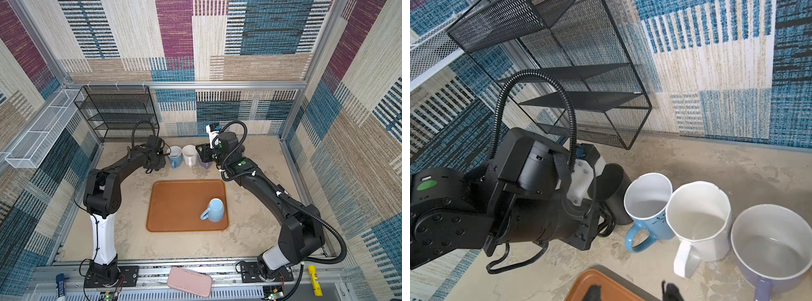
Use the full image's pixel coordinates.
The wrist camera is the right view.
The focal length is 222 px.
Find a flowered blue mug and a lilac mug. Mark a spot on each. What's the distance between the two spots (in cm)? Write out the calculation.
Flowered blue mug: at (649, 205), depth ≈ 40.8 cm
Lilac mug: at (774, 248), depth ≈ 32.7 cm
Difference in the image plane ≈ 18.5 cm
Depth difference = 40.8 − 32.7 = 8.1 cm
Distance = √(difference in the image plane² + depth difference²) = √(18.5² + 8.1²) = 20.2 cm
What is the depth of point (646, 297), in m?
0.364
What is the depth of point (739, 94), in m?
0.418
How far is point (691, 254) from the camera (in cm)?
28.4
